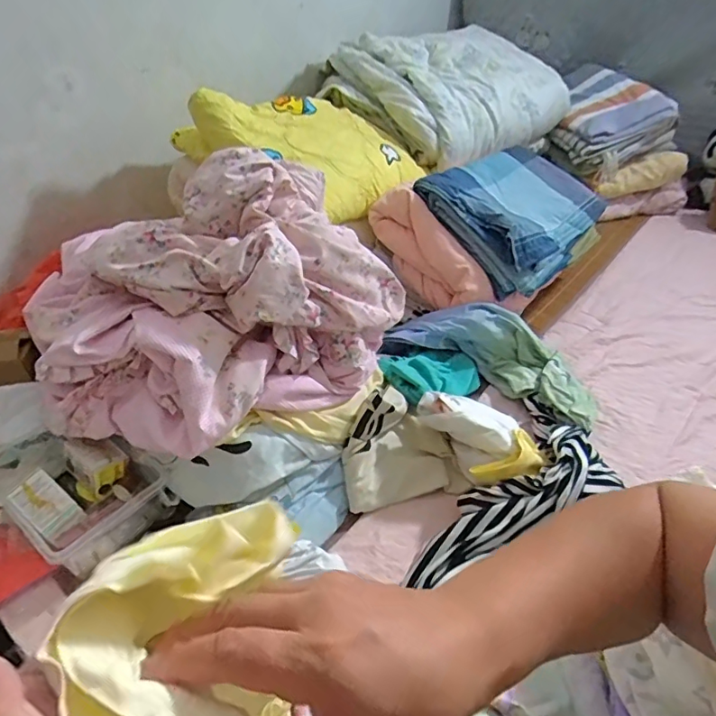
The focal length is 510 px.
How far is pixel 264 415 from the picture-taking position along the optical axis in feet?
2.21

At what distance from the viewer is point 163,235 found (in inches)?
26.71

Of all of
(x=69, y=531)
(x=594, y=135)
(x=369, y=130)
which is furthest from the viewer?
(x=594, y=135)

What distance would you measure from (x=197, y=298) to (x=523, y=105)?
3.244 feet

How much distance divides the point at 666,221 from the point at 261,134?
45.29 inches

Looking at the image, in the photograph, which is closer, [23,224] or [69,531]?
[69,531]

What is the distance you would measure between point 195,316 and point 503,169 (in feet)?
2.53

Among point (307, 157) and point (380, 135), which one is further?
point (380, 135)

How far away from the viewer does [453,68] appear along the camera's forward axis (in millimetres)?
1241

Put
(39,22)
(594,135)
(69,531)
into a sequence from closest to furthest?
1. (69,531)
2. (39,22)
3. (594,135)

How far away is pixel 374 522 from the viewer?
71.9 centimetres

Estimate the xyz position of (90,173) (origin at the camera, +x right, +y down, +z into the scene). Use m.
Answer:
(-0.528, -0.364, 1.011)

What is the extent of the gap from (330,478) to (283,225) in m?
0.36

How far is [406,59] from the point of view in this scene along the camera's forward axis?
1.19 metres

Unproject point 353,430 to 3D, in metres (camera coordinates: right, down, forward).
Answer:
(-0.007, 0.103, 0.726)

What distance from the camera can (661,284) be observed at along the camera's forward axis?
121.1 centimetres

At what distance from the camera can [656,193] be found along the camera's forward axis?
1.43 m

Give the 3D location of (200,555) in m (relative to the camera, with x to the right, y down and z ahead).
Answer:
(-0.082, 0.103, 0.268)

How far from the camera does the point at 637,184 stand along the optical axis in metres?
1.41

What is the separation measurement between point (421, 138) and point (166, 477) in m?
0.85

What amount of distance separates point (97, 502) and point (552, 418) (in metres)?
0.69

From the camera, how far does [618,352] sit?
3.308 ft

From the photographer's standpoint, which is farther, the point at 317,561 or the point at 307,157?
the point at 307,157
